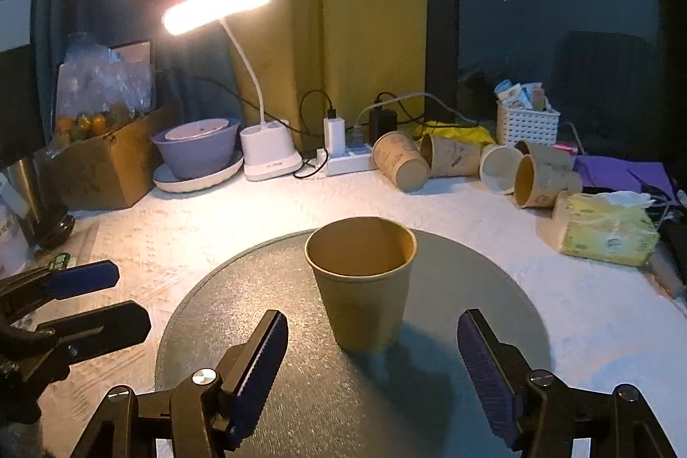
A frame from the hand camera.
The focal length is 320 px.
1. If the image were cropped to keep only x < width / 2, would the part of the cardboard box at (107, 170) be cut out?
No.
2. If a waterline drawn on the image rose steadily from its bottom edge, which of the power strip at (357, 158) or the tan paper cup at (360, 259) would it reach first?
The tan paper cup.
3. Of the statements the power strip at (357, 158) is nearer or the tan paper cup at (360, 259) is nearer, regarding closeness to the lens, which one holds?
The tan paper cup is nearer.
